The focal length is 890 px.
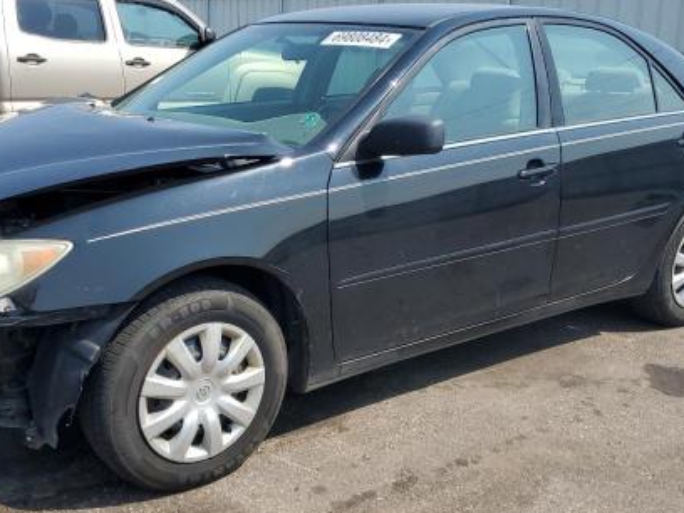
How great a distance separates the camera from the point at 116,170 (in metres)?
2.80

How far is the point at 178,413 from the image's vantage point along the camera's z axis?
2.94 metres

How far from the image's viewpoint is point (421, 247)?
349 centimetres

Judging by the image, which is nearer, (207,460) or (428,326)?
(207,460)

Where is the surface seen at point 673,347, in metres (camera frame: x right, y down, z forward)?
(1.71, 0.47, 4.69)

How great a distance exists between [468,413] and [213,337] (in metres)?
1.32

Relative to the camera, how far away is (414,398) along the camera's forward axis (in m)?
3.92

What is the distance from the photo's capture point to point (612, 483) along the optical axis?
3.25m

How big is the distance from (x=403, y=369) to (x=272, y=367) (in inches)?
48.3

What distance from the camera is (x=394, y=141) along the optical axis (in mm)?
3203

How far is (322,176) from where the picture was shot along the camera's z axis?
126 inches

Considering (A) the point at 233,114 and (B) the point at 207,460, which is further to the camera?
(A) the point at 233,114

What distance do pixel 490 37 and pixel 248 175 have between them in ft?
4.77

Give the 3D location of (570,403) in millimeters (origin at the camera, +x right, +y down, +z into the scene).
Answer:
(997, 640, 3946)

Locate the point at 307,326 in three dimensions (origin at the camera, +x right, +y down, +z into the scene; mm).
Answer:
(-125, 251, 3224)

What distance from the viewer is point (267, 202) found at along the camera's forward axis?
3.05 m

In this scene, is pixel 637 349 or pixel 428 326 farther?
pixel 637 349

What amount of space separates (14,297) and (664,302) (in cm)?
346

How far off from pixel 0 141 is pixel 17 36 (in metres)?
4.80

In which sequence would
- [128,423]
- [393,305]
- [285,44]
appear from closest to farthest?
[128,423] → [393,305] → [285,44]

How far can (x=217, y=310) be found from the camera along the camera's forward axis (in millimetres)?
2940

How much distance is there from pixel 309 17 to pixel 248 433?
210 cm

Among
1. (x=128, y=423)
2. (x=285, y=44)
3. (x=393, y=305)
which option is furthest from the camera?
(x=285, y=44)
